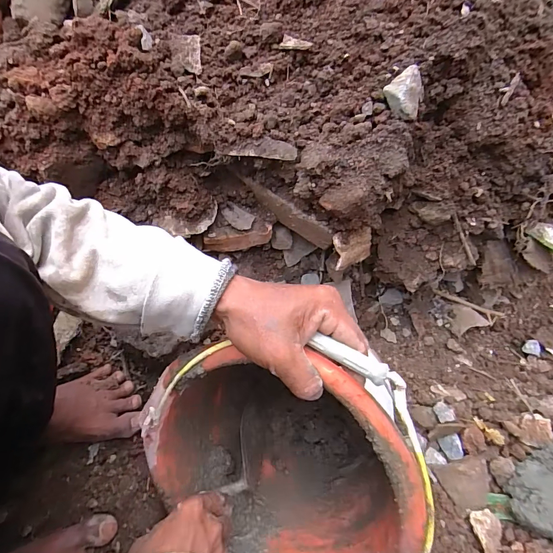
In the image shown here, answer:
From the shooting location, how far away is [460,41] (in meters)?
0.373

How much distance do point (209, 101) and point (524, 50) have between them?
37.1cm

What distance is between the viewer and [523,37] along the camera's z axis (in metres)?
0.431

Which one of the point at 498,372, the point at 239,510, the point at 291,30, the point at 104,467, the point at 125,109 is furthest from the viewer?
the point at 498,372

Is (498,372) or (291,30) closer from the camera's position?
(291,30)

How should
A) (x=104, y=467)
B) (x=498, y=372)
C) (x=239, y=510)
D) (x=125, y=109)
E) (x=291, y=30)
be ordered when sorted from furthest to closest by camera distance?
1. (x=498, y=372)
2. (x=104, y=467)
3. (x=239, y=510)
4. (x=291, y=30)
5. (x=125, y=109)

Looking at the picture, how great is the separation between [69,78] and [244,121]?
0.179 metres

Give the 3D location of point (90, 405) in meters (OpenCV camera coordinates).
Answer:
(-0.262, 0.179, 0.502)

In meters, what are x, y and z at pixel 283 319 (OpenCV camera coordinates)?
(0.004, 0.031, 0.273)

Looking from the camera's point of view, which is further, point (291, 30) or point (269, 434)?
point (269, 434)

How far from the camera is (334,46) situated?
388 mm

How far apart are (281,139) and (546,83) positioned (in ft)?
1.135

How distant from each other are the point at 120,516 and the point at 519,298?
670 mm

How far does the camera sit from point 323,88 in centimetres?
39.1

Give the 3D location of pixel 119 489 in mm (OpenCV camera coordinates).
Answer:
(-208, 278, 479)

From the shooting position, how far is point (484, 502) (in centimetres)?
50.0

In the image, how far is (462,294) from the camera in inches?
23.83

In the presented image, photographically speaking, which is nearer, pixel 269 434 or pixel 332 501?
pixel 332 501

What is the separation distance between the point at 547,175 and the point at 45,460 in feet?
2.446

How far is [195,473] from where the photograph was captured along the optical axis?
1.440 ft

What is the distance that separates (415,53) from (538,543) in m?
0.576

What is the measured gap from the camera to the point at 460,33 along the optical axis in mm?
373

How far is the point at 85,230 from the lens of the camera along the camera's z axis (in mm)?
281
